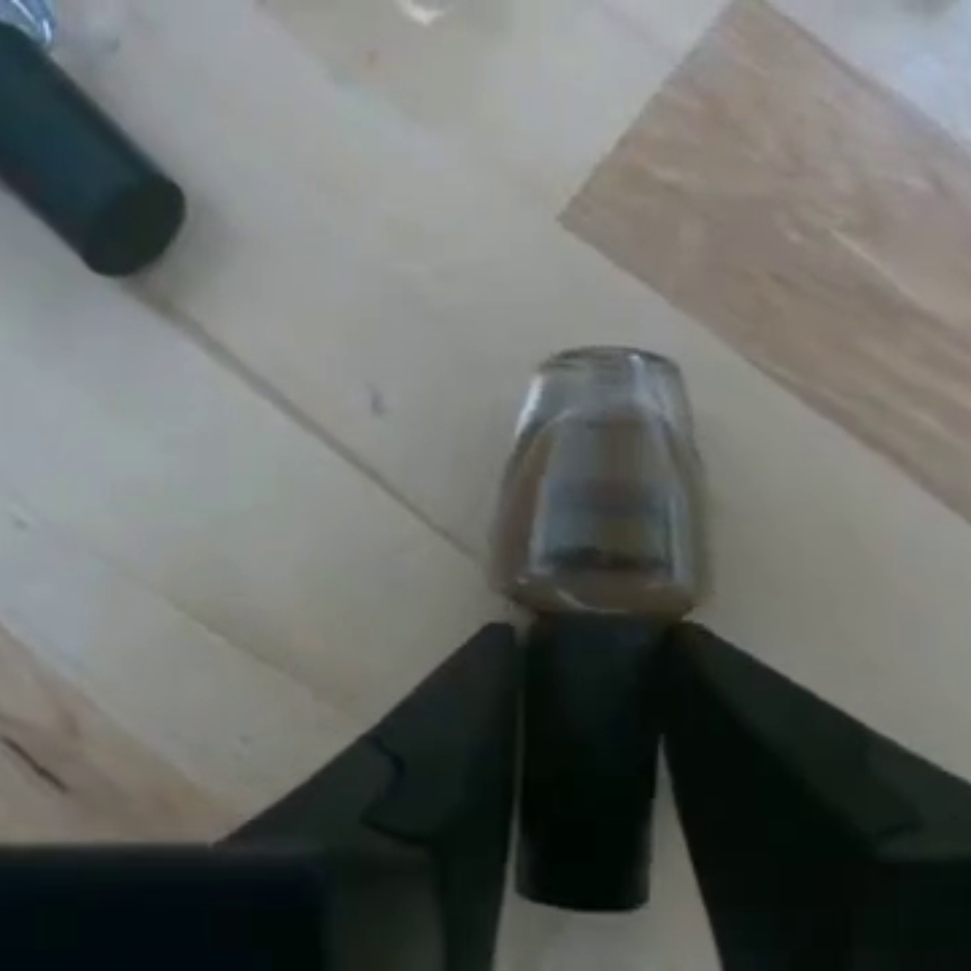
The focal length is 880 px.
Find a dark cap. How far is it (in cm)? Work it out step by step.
Location: (20, 117)
Opposite edges: (11, 188), (93, 106)
Size in pixels = √((93 − 11)² + (188 − 106)²) = 116 px
Real size ≈ 1.5 cm
Depth = focal length × real size / size in pixels = 880 × 1.5 / 116 = 11.4 cm
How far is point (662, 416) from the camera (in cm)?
9.8
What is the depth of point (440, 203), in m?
0.119
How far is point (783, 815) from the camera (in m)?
0.069
